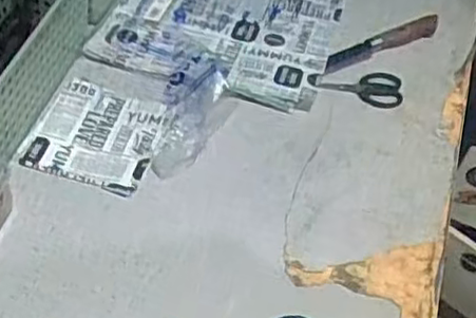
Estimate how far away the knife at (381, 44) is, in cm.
93.8
